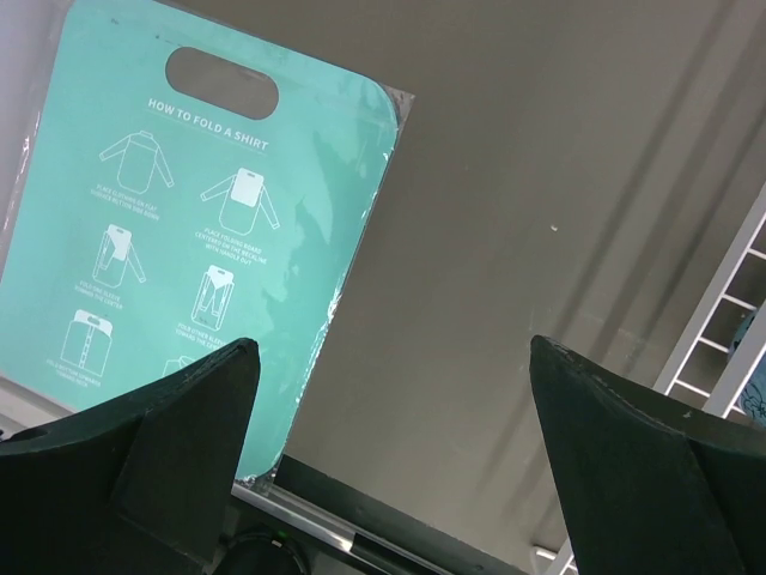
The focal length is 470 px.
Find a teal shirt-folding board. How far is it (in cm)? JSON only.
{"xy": [204, 228], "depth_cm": 33.1}
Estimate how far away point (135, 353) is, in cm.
34.9
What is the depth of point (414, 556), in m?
0.352
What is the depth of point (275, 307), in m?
0.331
